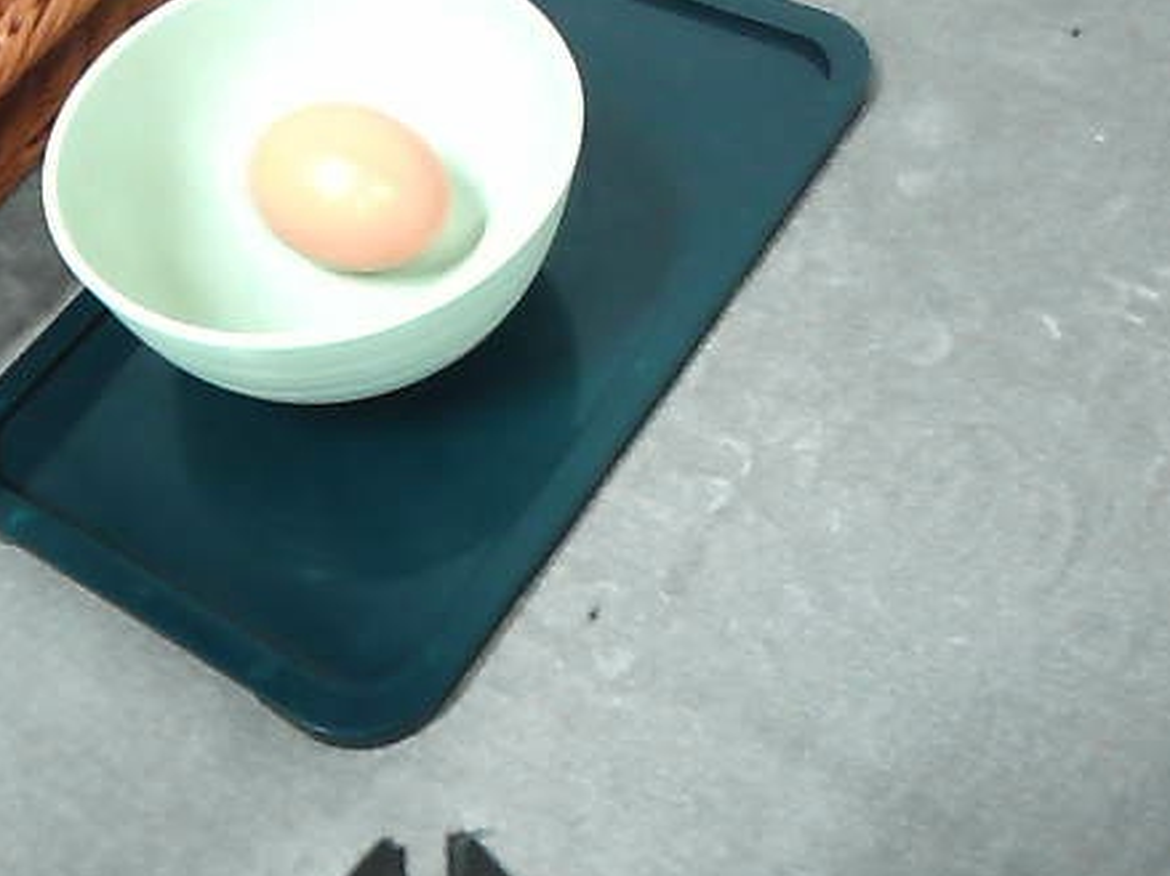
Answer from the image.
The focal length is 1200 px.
Q1. is the egg located at (350, 185) thinner than 100 mm across
Format: JSON
A1. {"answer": true}

